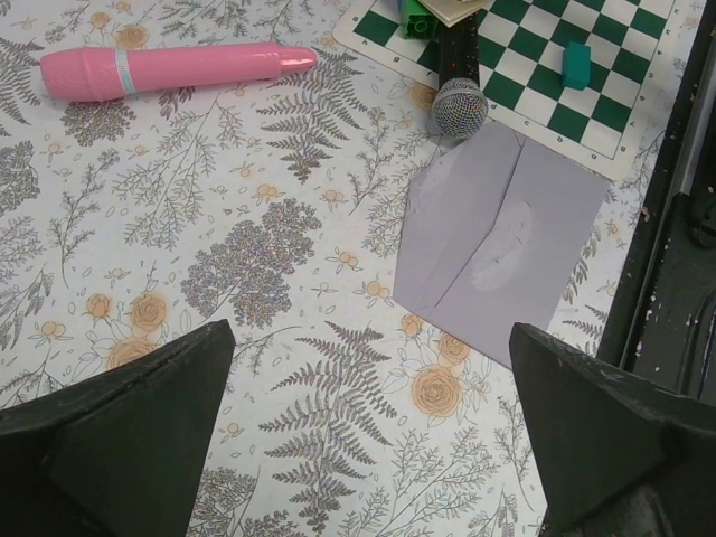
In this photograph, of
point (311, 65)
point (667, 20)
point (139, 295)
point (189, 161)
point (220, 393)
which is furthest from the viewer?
point (667, 20)

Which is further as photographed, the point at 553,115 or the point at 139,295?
the point at 553,115

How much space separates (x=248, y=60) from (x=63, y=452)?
0.438 metres

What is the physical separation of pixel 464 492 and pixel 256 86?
40.5 cm

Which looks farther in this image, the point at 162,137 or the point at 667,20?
the point at 667,20

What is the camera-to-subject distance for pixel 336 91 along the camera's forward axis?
476 mm

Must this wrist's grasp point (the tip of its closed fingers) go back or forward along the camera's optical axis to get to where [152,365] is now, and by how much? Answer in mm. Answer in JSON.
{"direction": "back", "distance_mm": 43}

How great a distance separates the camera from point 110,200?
1.371ft

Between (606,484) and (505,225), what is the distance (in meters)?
0.371

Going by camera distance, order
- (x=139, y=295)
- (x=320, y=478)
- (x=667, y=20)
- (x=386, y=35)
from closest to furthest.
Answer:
(x=320, y=478) → (x=139, y=295) → (x=386, y=35) → (x=667, y=20)

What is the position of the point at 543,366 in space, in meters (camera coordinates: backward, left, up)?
(-0.119, -0.047, -0.025)

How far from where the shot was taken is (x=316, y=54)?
0.490 metres

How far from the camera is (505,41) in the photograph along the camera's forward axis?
1.687 ft

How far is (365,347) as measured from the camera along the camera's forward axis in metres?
0.392

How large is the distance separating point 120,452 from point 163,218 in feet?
1.178

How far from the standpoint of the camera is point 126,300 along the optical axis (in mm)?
390

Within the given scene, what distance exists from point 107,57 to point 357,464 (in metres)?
0.398

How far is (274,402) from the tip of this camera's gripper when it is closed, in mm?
247

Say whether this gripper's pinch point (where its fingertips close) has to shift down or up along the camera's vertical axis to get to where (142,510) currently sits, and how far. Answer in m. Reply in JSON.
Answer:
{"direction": "down", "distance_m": 0.028}

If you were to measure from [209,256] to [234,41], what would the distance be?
231 mm

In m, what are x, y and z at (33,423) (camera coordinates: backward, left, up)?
(-0.072, 0.048, -0.023)

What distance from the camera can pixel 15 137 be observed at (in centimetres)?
43.1

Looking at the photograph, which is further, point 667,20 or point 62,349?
point 667,20

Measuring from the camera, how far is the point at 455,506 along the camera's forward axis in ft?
1.168

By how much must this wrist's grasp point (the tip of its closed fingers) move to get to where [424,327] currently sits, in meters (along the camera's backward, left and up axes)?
(-0.252, -0.053, -0.029)

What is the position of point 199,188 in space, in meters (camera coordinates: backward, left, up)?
(-0.428, 0.139, 0.070)

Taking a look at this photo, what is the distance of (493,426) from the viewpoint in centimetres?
37.8
